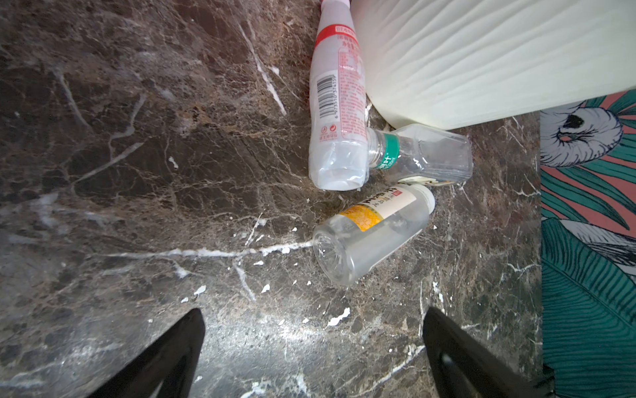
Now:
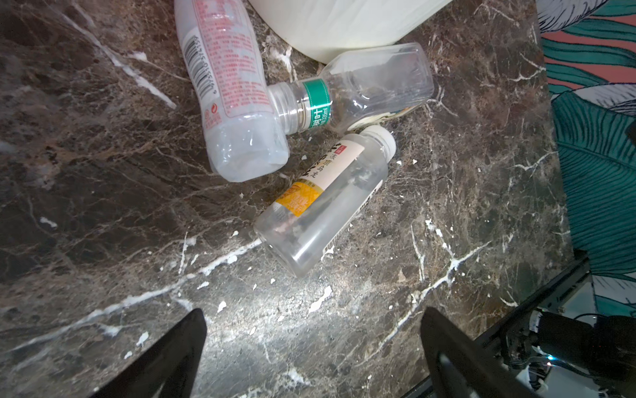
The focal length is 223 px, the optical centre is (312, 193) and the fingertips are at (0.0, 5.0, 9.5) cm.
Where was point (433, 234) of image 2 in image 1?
[436, 296]
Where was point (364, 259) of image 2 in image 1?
[380, 296]
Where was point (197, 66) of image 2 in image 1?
[327, 95]
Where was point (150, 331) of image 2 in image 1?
[208, 286]
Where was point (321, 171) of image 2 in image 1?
[382, 204]
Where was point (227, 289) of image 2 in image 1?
[274, 275]
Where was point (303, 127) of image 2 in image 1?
[372, 166]
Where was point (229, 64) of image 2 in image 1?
[351, 102]
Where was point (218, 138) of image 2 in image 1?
[327, 150]
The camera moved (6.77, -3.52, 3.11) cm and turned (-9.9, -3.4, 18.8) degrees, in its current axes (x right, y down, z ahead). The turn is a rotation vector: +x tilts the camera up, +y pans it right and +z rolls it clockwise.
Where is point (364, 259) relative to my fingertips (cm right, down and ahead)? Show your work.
Match in image 1: (380, 296)
Lens distortion: small
With the camera's turn undone = (380, 296) rotated by (9.9, 3.4, -18.8) degrees = (413, 227)
Disparity in x = 413 - 364 = 49 px
Pixels from centre = 413 - 312 = 101 px
Depth = (focal length × move right - pixels from centre × move ahead) / disparity = (223 × 6.77 - 101 × 3.11) / 49 = (1509.71 - 314.11) / 49 = 1195.6 / 49 = 24.4 cm
Right of the camera ≈ 5.8 cm
Down from the camera ≈ 6.8 cm
From the fingertips = (right, down, depth) - fingertips = (5.8, 6.8, 24.4) - (0.0, 5.0, 9.5) = (5.8, 1.8, 14.9) cm
Would the fingertips close on that exact spot? no
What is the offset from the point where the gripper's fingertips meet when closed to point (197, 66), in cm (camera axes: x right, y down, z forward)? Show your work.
Match in image 1: (327, 95)
Lens distortion: small
With the camera's turn undone = (327, 95) rotated by (9.9, 3.4, -18.8) degrees = (300, 43)
Disparity in x = 300 - 197 = 103 px
Pixels from centre = 300 - 312 = -12 px
Depth = (focal length × move right - pixels from centre × move ahead) / disparity = (223 × 6.77 - (-12) × 3.11) / 103 = (1509.71 - (-37.32)) / 103 = 1547.03 / 103 = 15.0 cm
Right of the camera ≈ -7.7 cm
Down from the camera ≈ -7.9 cm
From the fingertips = (right, down, depth) - fingertips = (-7.7, -7.9, 15.0) - (0.0, 5.0, 9.5) = (-7.7, -12.9, 5.5) cm
Would the fingertips close on that exact spot? no
